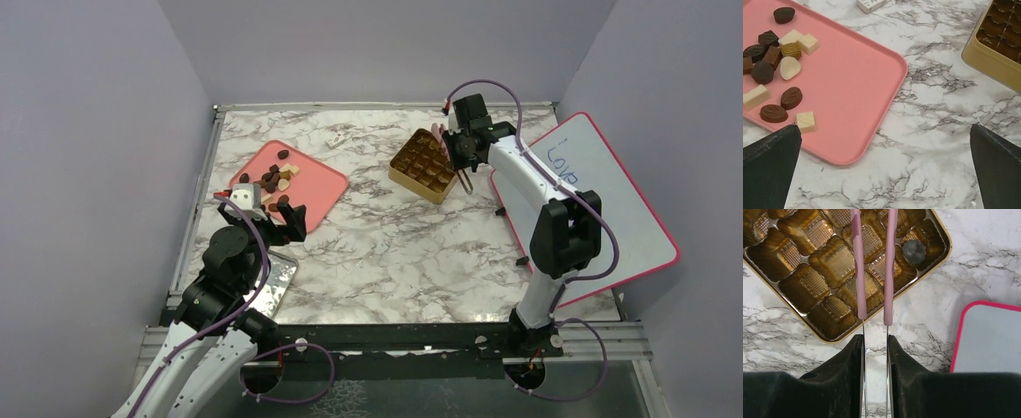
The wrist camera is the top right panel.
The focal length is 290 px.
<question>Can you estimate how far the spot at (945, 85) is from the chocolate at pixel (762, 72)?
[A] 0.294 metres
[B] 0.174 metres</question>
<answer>A</answer>
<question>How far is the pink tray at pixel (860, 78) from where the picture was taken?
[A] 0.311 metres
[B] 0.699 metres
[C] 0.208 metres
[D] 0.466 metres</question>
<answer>D</answer>
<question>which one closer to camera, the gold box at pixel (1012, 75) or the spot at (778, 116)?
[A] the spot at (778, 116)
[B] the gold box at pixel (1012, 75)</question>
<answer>A</answer>
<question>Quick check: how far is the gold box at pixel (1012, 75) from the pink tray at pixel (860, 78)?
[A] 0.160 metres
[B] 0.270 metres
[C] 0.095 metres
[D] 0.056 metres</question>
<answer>B</answer>
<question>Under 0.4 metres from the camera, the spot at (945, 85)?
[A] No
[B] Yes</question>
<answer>A</answer>
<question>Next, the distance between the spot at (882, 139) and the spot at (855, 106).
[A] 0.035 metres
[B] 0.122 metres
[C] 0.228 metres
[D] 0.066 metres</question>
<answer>D</answer>
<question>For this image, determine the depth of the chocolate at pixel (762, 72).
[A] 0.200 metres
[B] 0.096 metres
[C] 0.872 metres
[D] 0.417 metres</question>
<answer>D</answer>
